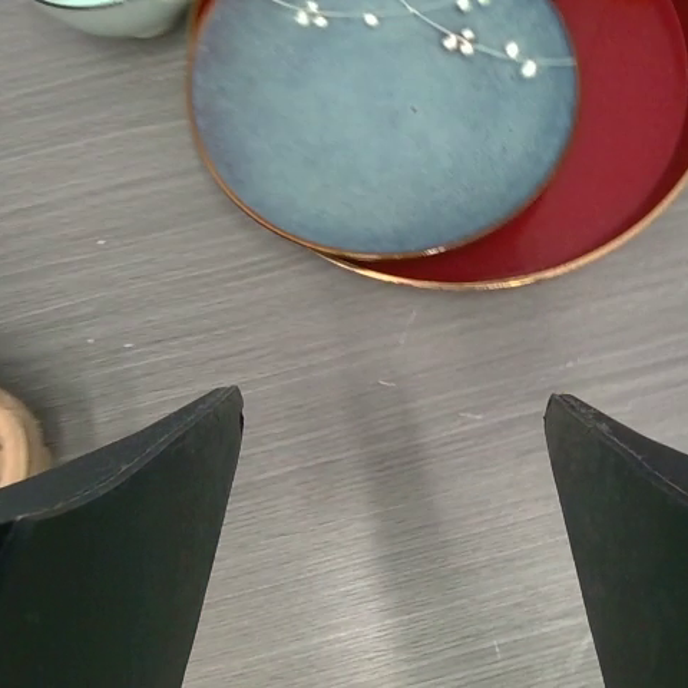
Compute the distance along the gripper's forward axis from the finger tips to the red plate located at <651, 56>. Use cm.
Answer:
~26.3 cm
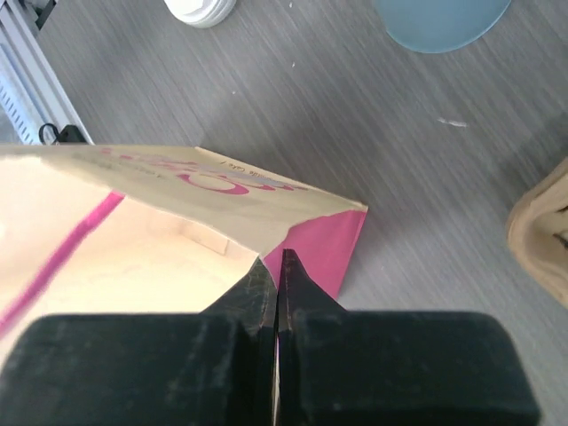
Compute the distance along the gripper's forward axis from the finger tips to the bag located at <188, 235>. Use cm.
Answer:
~14.8 cm
